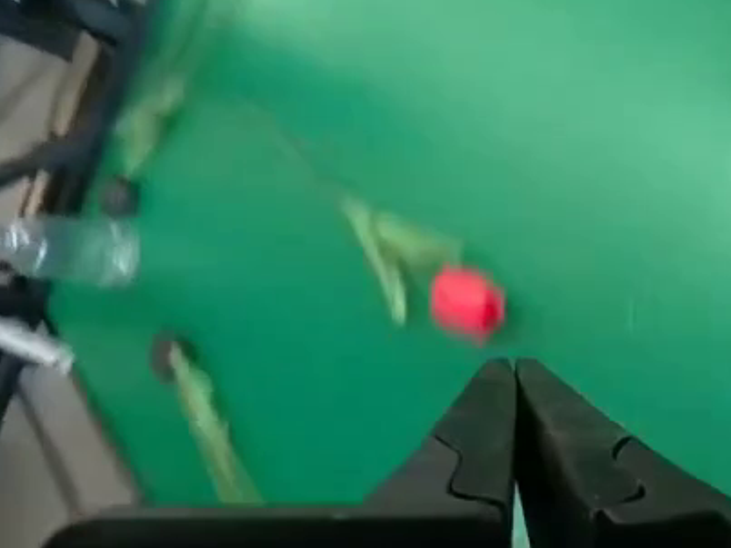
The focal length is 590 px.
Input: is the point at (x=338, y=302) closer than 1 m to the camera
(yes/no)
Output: Yes
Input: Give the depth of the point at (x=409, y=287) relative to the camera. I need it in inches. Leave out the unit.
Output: 15.9
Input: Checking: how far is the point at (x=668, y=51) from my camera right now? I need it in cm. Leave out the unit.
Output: 29.7
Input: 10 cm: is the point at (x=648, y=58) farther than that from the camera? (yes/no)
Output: Yes
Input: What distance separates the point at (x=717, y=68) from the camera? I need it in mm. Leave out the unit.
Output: 278
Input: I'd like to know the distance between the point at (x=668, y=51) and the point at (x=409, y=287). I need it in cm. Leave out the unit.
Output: 21.5
